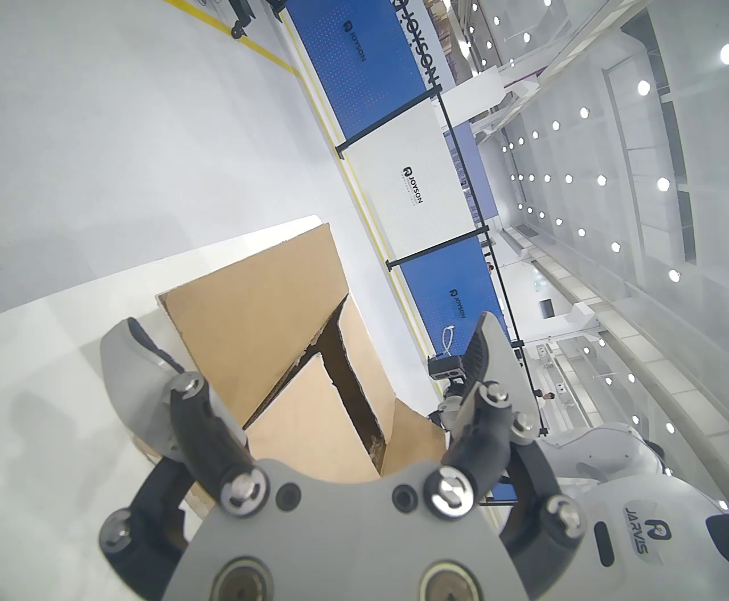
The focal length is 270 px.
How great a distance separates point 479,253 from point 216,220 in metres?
2.581

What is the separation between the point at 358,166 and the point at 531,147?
6.519 metres

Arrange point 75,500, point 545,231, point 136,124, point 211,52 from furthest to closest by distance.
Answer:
point 545,231
point 211,52
point 136,124
point 75,500

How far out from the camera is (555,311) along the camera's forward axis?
6.588 metres

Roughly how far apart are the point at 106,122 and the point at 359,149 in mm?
2361

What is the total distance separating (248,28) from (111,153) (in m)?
1.994

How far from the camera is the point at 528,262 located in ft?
22.770

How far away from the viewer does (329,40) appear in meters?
2.489

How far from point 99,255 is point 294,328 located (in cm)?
91.2

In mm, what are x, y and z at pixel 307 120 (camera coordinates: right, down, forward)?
(-388, -1750, 2533)

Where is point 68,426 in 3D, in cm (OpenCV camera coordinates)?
(-25.9, 11.2, 23.1)

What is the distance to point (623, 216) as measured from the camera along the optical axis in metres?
5.165

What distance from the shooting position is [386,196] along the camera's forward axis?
2935 millimetres

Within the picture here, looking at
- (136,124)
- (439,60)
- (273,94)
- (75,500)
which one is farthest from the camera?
(439,60)

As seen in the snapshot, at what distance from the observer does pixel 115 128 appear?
961 millimetres

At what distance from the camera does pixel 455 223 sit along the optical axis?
2.824 metres

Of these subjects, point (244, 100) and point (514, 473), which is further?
point (244, 100)

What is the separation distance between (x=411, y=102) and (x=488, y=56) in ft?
15.415

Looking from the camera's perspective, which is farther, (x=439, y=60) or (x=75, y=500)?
(x=439, y=60)

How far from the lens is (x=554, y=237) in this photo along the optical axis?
727.6cm

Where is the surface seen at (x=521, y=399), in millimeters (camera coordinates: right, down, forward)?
(56, 30, 86)

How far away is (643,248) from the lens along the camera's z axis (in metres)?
4.989

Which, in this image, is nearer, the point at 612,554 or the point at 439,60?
the point at 612,554
